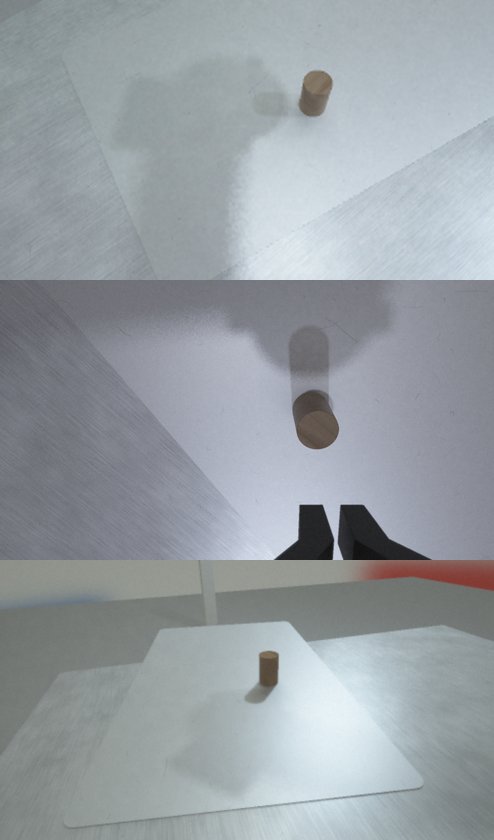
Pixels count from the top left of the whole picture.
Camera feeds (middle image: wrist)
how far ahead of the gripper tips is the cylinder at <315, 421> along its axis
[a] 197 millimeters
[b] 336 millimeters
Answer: [a]
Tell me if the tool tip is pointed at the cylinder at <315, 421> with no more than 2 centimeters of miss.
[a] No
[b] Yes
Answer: [a]
